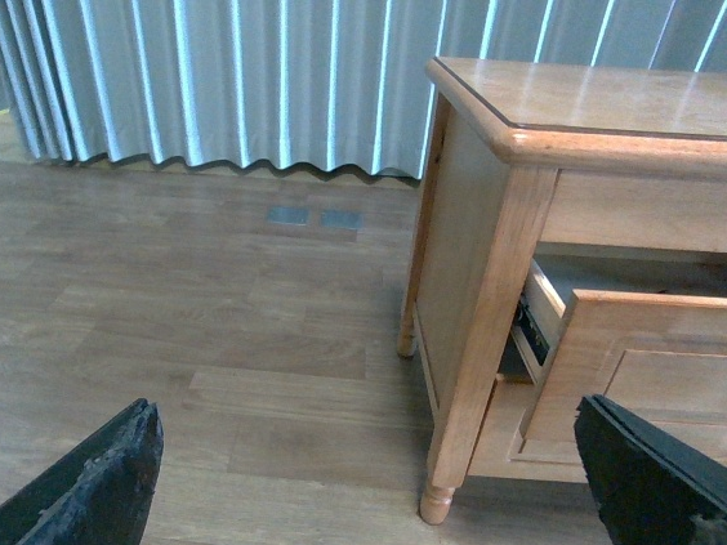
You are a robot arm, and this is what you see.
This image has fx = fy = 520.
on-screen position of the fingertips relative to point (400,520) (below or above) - above
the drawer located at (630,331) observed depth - 363 mm
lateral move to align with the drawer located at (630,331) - right: 216 mm
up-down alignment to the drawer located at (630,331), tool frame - down: 123 mm
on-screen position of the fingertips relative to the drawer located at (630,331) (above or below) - below
